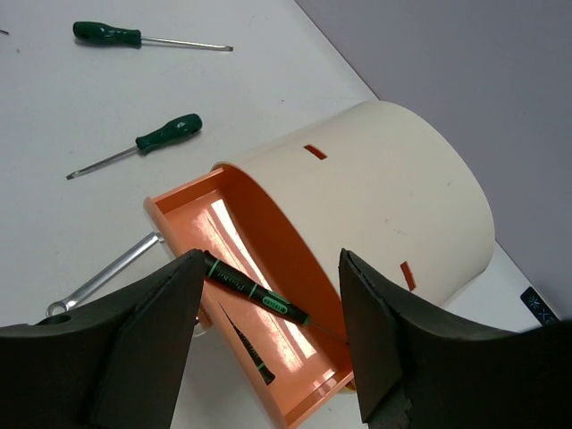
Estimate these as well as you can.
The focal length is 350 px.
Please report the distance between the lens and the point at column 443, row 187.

272 mm

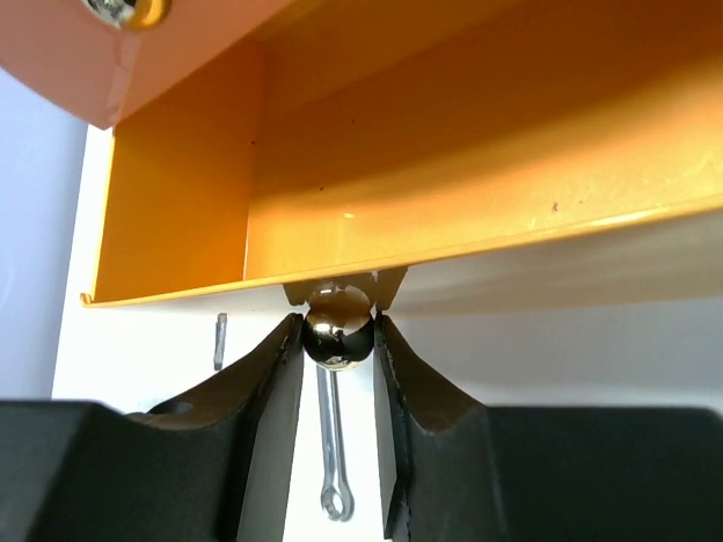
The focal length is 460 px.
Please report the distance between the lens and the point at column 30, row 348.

738 mm

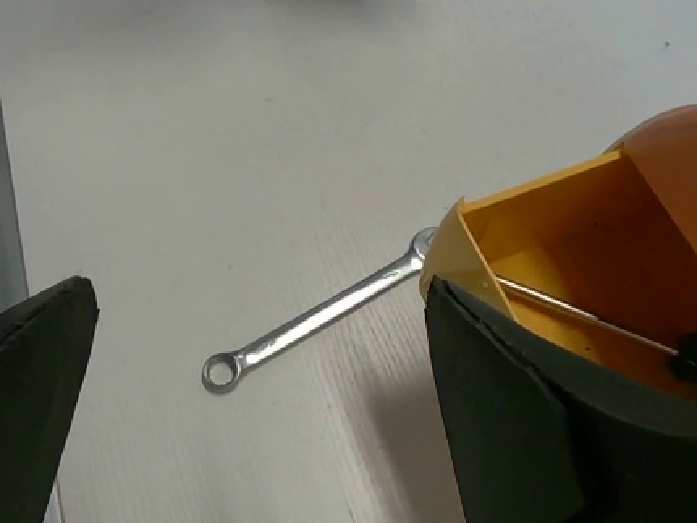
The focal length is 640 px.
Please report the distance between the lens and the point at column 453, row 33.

527 mm

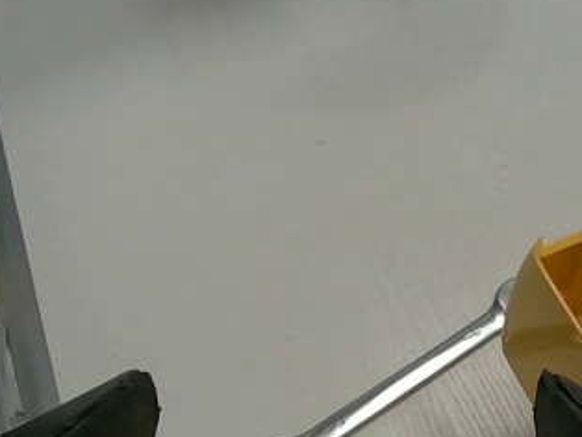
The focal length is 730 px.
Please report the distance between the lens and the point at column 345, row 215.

464 mm

